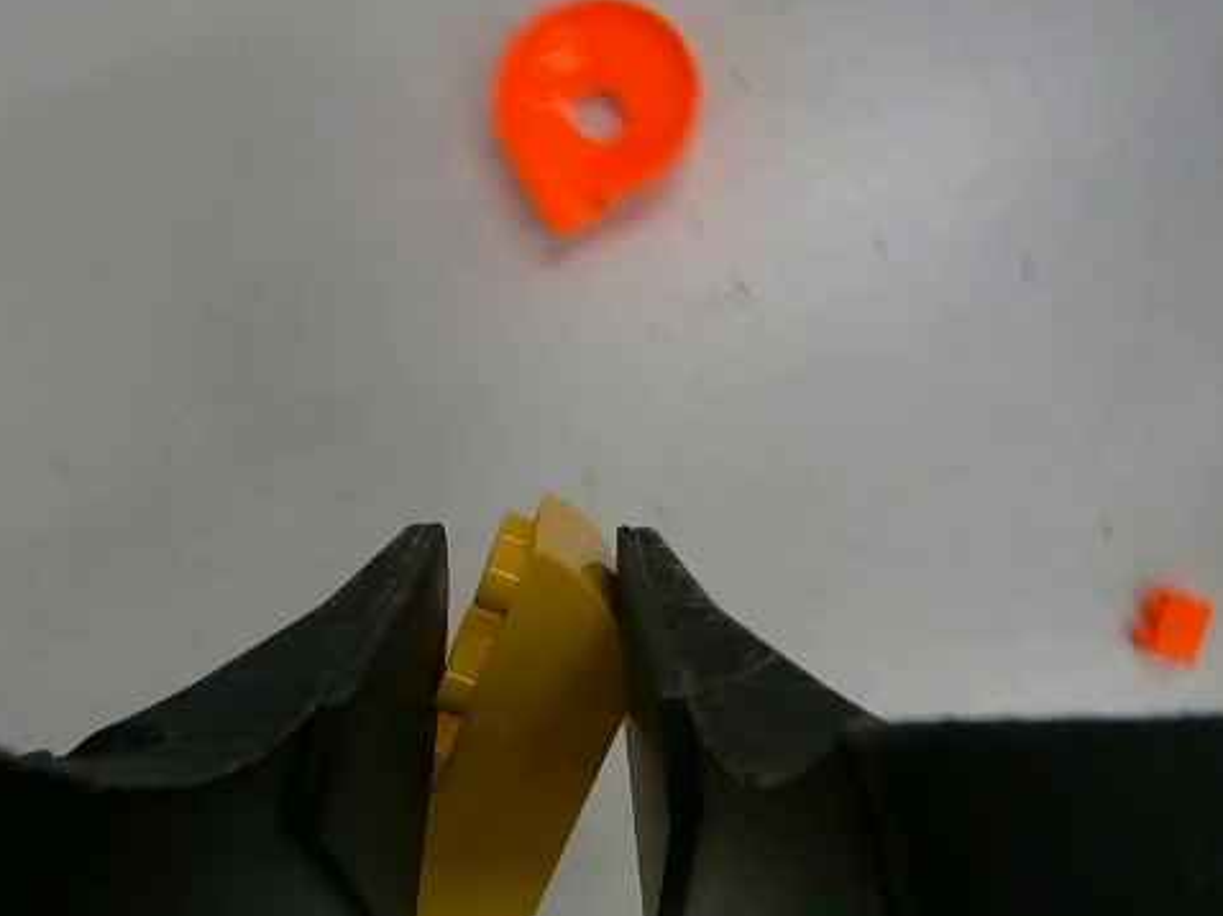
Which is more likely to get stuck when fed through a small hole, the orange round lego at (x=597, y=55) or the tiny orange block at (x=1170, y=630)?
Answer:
the orange round lego
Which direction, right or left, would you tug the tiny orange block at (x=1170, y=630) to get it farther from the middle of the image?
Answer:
right
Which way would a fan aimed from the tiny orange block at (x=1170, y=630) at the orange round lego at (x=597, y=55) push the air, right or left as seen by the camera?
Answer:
left
